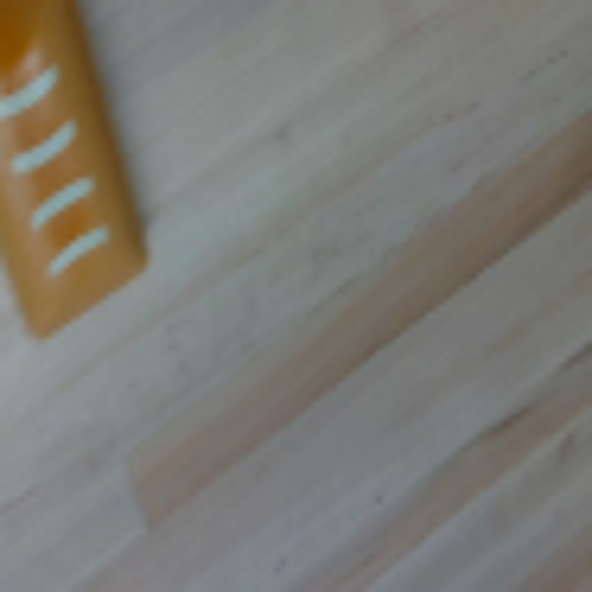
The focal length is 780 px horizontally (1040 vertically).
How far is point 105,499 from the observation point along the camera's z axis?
346 millimetres

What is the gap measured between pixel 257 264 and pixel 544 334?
0.553ft

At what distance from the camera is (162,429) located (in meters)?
0.346

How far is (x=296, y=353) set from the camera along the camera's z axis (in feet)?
1.179

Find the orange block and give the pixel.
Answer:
[35, 111]

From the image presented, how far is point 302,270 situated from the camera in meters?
0.344

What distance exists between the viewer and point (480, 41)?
1.095 ft

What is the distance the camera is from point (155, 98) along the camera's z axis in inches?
11.66

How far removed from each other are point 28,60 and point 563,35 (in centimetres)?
22.8

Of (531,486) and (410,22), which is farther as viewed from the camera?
(531,486)

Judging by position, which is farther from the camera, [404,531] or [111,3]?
[404,531]

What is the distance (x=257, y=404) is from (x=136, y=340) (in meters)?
0.064

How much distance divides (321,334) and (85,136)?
131 mm

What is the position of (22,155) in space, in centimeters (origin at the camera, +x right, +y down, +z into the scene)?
(-9.5, -3.6, 26.9)

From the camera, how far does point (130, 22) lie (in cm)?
28.3

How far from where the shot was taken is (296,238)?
337 mm

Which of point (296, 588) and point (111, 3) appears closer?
point (111, 3)

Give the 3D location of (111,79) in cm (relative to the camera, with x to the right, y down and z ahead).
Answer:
(-6.8, -6.0, 28.6)
